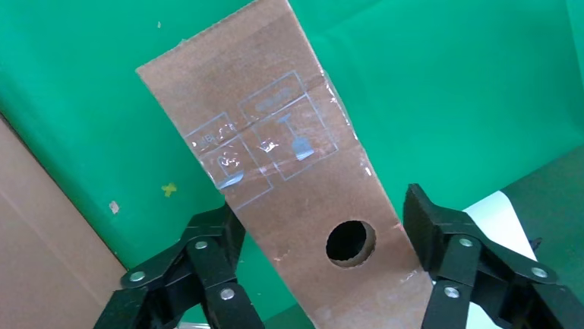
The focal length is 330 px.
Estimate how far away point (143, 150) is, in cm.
33.8
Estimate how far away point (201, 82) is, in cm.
11.4
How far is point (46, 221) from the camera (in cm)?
30.9
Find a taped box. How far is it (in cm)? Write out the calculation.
Pixel: (318, 210)
Opposite edges: (242, 222), (364, 153)
Size in pixels = √((364 - 242)² + (222 - 153)²) = 140 px
True size ≈ 5.4 cm
Depth = focal length · true size / size in pixels = 330 · 5.4 / 140 = 12.7 cm
